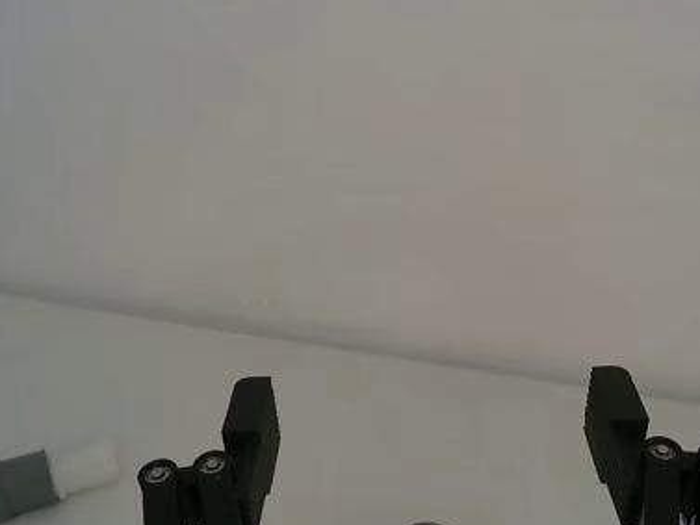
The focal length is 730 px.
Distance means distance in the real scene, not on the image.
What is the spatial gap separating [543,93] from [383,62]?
0.080 m

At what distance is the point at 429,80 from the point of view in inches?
14.29

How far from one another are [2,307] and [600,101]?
0.377m

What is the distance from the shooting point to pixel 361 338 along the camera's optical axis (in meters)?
0.444

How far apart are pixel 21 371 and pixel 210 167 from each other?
0.501ft

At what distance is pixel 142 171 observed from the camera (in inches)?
17.58

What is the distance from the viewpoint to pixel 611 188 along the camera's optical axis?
14.00 inches

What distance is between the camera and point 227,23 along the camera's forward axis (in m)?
0.387

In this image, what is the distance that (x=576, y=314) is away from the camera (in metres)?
0.391

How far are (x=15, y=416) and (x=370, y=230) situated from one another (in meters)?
0.206

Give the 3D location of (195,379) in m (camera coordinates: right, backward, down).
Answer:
(-0.082, -0.397, 0.063)

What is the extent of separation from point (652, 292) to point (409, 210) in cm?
13.6

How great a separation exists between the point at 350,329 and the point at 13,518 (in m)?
0.206

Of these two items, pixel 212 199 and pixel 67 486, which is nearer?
pixel 67 486

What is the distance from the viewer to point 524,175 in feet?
1.208

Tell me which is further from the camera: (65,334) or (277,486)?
(65,334)

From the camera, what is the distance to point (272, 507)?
12.42 inches

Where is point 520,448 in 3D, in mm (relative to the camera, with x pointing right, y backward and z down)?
(83, -346, 90)

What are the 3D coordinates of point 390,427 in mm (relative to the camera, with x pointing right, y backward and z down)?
(21, -361, 83)

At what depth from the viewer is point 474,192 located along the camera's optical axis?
0.381 metres
